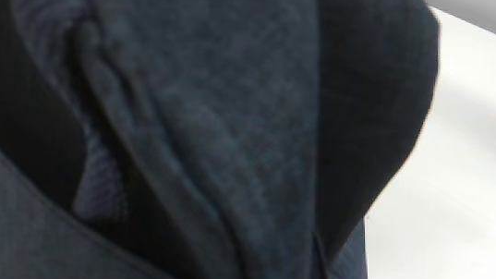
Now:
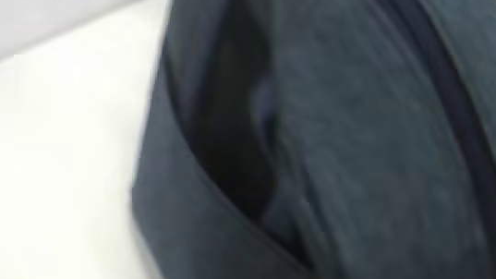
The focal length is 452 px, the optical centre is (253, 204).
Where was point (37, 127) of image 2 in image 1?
out of view
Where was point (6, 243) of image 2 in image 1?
out of view
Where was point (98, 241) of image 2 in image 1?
out of view
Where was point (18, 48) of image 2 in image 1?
out of view
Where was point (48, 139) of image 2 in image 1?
out of view
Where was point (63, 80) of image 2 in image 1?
out of view
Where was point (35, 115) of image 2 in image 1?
out of view
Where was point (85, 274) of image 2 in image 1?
out of view
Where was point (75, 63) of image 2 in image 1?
out of view
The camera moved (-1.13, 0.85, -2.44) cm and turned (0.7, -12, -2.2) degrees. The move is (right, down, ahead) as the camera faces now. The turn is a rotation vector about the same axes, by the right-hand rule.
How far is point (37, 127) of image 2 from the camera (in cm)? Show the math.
Match in image 1: out of view, so can't triangulate
Depth by eye ≈ 28.8 cm
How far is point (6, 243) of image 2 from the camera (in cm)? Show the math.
Match in image 1: out of view, so can't triangulate
Depth by eye ≈ 24.7 cm
